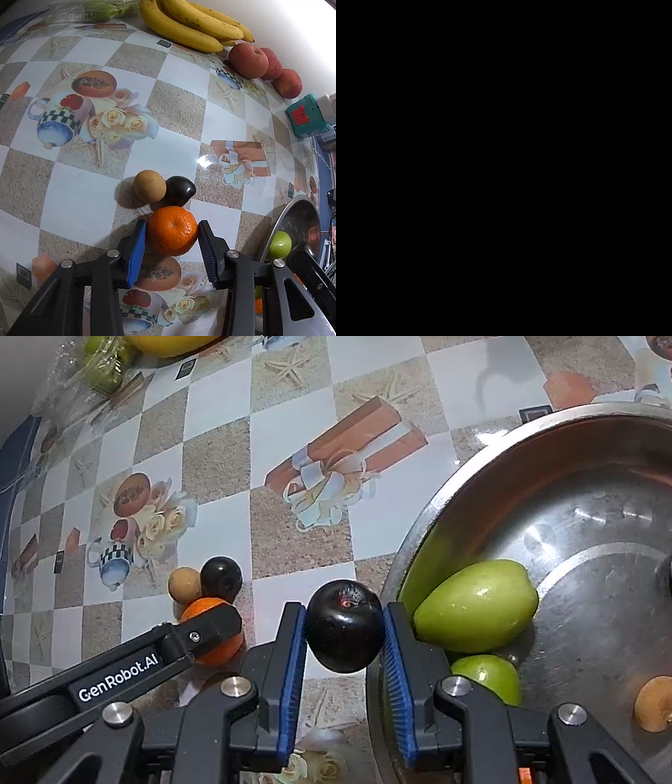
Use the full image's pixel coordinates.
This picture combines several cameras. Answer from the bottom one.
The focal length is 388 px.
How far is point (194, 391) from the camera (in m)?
0.312
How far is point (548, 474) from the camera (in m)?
0.170
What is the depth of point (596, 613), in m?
0.151
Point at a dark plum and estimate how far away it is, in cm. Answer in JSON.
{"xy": [344, 635], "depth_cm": 10.9}
